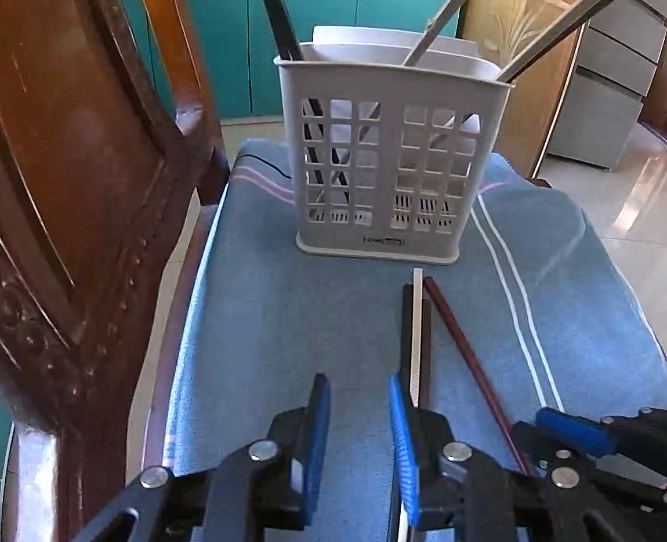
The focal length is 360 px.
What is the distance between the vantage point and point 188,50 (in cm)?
24.2

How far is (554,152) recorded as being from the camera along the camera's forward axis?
1419 millimetres

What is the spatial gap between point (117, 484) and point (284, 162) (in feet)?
1.021

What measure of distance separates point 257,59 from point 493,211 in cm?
130.2

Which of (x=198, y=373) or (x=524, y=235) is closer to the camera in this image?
(x=198, y=373)

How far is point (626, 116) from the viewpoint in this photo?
3.998ft

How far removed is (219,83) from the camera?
128.5cm

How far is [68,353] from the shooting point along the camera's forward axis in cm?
10.2

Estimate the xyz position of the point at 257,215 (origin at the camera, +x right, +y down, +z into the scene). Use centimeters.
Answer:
(-6.3, -4.6, 28.7)

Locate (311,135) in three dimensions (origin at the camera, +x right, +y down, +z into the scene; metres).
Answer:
(-0.015, -0.086, 0.215)

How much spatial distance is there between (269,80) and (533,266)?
137.4 centimetres

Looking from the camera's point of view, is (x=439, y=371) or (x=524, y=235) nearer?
(x=439, y=371)

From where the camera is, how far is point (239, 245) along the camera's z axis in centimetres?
26.0

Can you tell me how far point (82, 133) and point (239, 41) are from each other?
136.9 centimetres

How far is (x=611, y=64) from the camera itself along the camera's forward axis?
1041mm

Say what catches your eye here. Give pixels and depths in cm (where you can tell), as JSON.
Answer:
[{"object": "grey utensil basket", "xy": [397, 155], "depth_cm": 21.6}, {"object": "carved wooden chair", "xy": [25, 155]}, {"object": "black chopstick", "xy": [406, 341], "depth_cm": 22.3}, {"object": "blue towel", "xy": [269, 329], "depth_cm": 22.8}, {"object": "red-brown chopstick", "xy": [466, 352], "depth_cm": 21.7}]

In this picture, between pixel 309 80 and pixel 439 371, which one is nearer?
pixel 309 80

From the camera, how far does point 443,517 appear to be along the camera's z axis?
60mm
